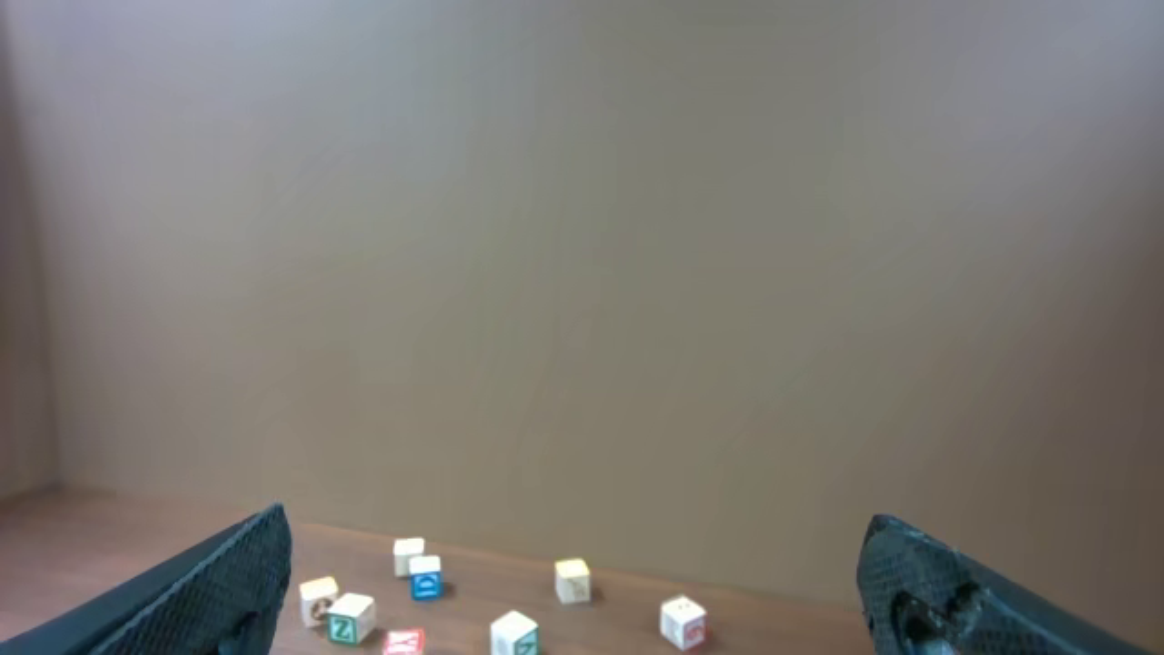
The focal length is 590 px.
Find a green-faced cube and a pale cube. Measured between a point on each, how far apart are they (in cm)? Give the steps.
Green-faced cube: at (353, 610), depth ≈ 53.4 cm
Pale cube: at (410, 546), depth ≈ 65.3 cm
Difference across the image ≈ 2.3 cm
Depth difference = 65.3 - 53.4 = 11.9 cm
Total distance = √(difference across the image² + depth difference²) = √(2.3² + 11.9²) = 12.1 cm
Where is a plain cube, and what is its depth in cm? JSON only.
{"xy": [571, 572], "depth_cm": 60.3}
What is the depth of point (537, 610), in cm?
58.4
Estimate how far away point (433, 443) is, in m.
0.715
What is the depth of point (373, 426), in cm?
73.7
